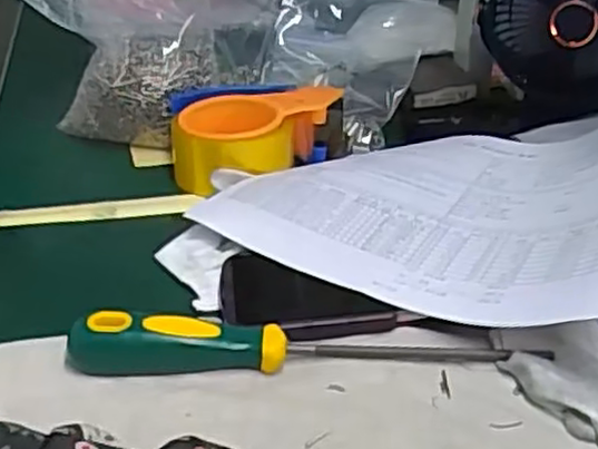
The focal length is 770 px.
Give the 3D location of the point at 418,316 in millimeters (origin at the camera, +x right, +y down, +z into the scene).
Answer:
(68, 52, 439)

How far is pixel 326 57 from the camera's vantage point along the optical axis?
29.03 inches

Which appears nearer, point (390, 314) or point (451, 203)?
point (390, 314)

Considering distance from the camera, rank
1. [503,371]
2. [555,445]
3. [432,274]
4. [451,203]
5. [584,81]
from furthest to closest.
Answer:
[584,81] > [451,203] > [432,274] > [503,371] > [555,445]

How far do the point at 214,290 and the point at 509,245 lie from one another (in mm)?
180

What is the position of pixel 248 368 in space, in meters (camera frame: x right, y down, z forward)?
(-0.025, 0.073, 0.413)

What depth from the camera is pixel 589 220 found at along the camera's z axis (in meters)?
0.437

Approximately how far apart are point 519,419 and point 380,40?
0.443 meters

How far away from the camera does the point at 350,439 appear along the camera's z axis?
0.374 meters

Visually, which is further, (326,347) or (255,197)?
(255,197)

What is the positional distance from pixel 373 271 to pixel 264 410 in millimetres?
118

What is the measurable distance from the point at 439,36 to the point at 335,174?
0.263m

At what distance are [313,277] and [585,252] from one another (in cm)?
15.8

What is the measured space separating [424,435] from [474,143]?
0.276 metres

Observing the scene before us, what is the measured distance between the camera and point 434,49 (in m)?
0.751

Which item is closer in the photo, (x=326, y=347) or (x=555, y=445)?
(x=555, y=445)

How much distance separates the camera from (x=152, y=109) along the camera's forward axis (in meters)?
0.634

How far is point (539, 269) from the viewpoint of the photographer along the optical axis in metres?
0.430

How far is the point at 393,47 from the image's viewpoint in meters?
0.735

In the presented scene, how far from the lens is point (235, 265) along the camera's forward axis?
0.488m

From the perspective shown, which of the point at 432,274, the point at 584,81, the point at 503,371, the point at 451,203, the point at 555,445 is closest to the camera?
the point at 555,445

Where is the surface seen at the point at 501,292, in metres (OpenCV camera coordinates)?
(0.114, 0.038, 0.429)

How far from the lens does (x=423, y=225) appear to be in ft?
1.642
